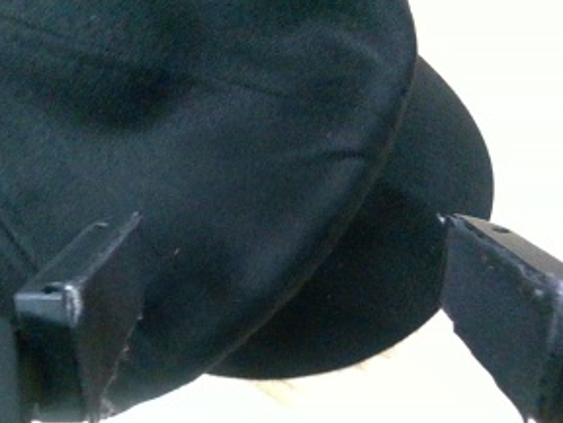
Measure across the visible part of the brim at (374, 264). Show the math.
Physical size ~ 12.6 cm
Edge pixels: (301, 375), (472, 119)
Size in pixels = sqrt((472 - 301)**2 + (375 - 119)**2) = 308 px
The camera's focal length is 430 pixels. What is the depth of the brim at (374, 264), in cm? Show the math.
Distance from the camera = focal length * physical size / size in pixels = 430 * 12.6 / 308 = 17.6 cm
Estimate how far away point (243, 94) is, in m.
0.140
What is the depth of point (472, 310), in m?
0.089
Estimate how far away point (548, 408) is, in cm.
7.0
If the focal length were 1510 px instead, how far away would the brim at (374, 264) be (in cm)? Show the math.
Distance from the camera = focal length * physical size / size in pixels = 1510 * 12.6 / 308 = 61.8 cm
